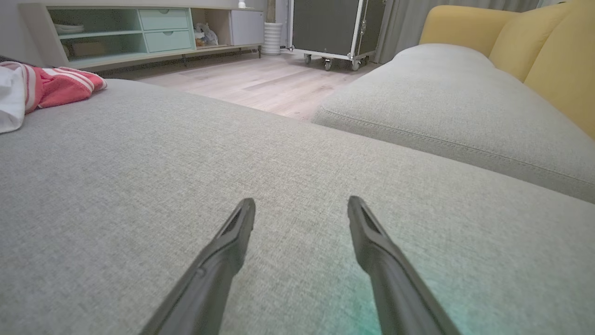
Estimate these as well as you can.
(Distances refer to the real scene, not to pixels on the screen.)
From the point at column 274, row 51 to the point at column 270, row 194 it is 337 centimeters.
The depth at the point at column 266, row 241 is 12 centimeters.
The photo places the point at column 362, row 50 at a depth of 241 centimeters.
The distance from the camera to the point at column 270, row 194 is 15 centimeters.
